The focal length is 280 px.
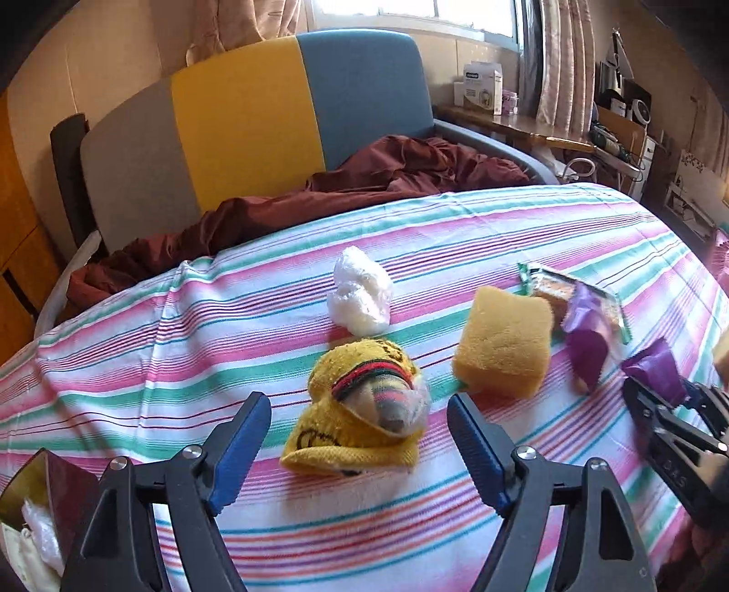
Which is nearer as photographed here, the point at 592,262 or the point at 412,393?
the point at 412,393

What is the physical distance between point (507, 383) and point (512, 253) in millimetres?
162

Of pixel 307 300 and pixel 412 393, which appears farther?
pixel 307 300

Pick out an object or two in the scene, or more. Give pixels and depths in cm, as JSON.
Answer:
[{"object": "yellow sponge", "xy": [501, 342], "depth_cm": 13.7}, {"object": "striped bedsheet", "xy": [182, 364], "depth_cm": 18.5}, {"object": "maroon blanket", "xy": [410, 169], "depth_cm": 45.7}, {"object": "green-edged cracker packet", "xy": [556, 287], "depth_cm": 17.9}, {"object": "purple packet", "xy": [588, 337], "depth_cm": 13.4}, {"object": "white crumpled plastic bag", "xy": [360, 296], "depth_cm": 17.3}]

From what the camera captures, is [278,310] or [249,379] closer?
[249,379]

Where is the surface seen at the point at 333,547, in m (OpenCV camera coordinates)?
(-0.012, 0.110, 0.100)

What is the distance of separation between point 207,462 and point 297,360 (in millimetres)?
113

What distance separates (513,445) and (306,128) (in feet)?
2.66

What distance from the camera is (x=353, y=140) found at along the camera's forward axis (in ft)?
2.25

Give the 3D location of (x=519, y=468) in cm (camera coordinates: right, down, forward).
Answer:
(4.8, 4.5, 6.4)

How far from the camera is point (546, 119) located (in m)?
0.92

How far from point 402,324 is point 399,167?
1.141 ft

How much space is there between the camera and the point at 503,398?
148mm

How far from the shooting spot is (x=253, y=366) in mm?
175

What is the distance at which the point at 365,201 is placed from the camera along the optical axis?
323 mm

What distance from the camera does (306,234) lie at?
0.930 feet

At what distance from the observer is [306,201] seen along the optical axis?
314mm

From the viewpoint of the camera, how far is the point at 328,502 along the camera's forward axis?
11.7cm
